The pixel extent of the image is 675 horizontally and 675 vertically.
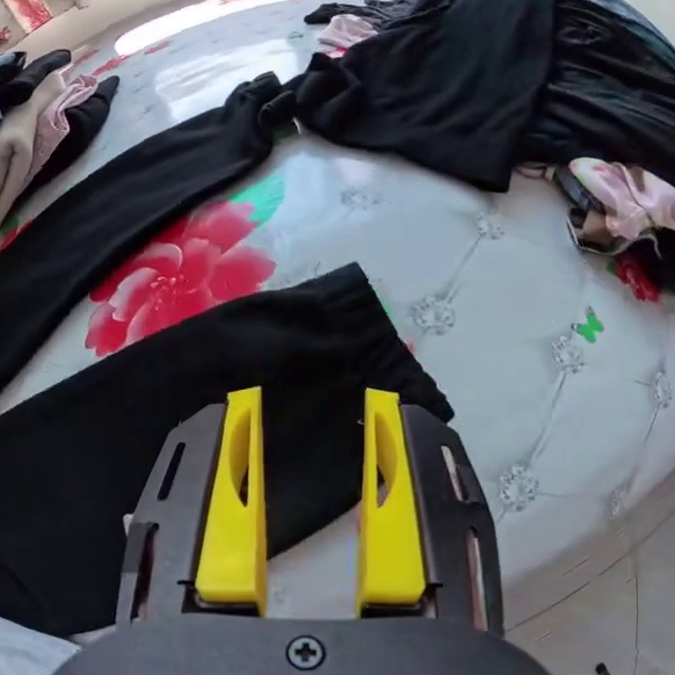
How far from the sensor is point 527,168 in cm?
31.5

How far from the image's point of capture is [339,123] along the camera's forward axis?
33.8 cm

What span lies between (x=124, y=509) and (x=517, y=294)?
372 millimetres

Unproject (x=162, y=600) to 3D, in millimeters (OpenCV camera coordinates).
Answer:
(-34, 50, 44)

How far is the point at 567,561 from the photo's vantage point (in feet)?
0.572

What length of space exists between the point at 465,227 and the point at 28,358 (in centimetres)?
47.5

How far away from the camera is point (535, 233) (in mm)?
288

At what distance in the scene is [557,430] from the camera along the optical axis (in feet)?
0.702

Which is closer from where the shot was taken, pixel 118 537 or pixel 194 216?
pixel 118 537

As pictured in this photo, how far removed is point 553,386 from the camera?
0.228 metres

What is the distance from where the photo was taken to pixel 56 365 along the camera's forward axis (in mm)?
257

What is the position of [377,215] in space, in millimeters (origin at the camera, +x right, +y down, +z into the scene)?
(38, -113, 296)

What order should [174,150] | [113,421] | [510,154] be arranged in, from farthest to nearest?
1. [174,150]
2. [510,154]
3. [113,421]

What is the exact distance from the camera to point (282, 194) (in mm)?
314

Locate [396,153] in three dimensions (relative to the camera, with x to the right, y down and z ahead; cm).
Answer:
(6.4, -19.2, 31.8)

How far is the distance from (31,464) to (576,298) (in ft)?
1.770

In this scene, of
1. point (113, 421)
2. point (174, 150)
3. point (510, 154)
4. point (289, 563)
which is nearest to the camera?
point (289, 563)

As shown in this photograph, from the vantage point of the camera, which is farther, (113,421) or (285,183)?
(285,183)

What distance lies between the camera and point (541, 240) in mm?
285

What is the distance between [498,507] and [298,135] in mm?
419

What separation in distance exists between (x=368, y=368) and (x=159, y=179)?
34.0cm

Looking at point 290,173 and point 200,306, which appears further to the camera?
point 290,173

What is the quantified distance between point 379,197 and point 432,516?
29.6cm
